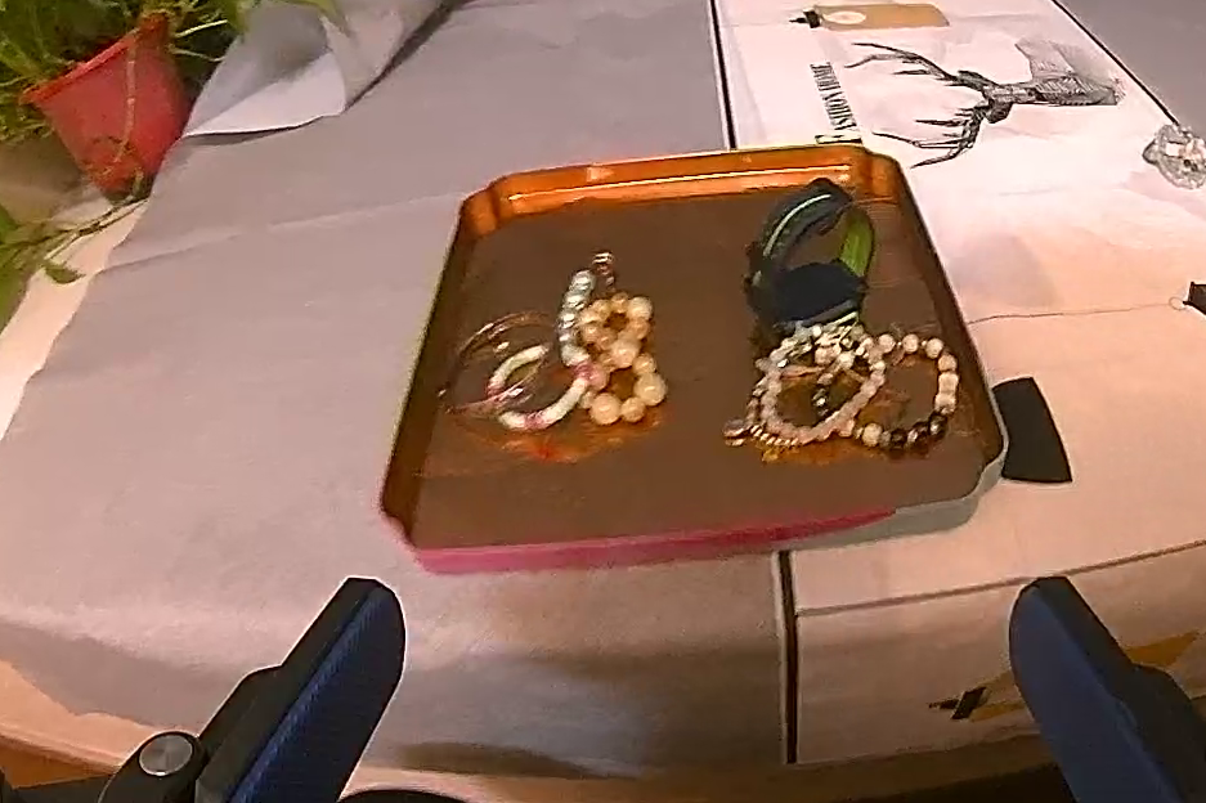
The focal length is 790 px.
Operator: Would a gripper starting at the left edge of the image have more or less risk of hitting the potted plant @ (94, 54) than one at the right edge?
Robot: more
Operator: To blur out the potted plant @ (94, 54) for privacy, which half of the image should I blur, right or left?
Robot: left
